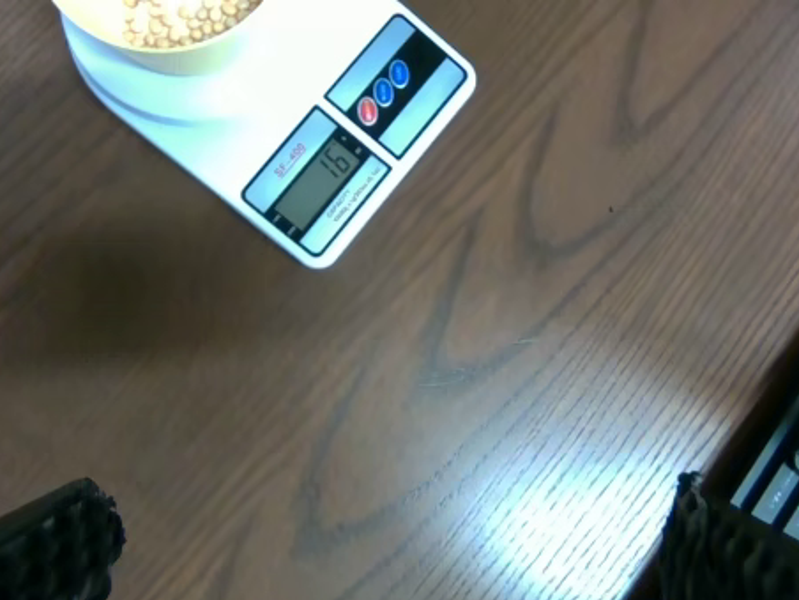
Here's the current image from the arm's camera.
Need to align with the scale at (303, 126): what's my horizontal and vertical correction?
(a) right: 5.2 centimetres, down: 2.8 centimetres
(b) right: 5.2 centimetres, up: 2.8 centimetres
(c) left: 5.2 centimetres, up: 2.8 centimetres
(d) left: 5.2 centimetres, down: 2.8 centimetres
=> (c) left: 5.2 centimetres, up: 2.8 centimetres
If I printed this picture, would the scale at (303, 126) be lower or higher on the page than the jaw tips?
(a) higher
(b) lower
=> (a) higher
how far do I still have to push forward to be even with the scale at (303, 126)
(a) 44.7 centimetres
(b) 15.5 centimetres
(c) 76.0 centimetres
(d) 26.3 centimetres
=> (d) 26.3 centimetres
